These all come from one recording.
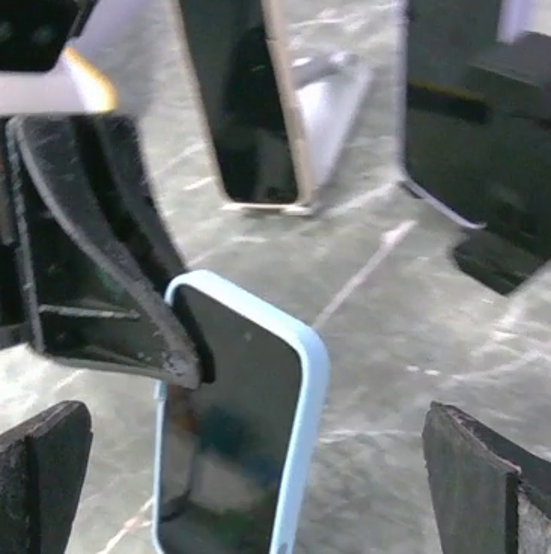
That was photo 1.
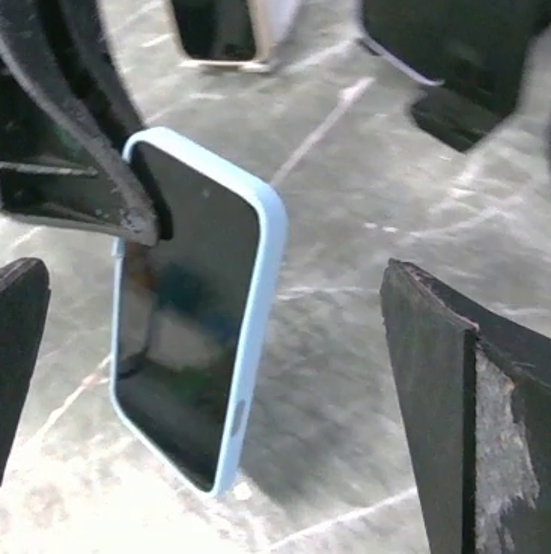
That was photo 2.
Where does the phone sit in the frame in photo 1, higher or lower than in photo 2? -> lower
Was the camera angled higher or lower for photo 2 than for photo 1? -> lower
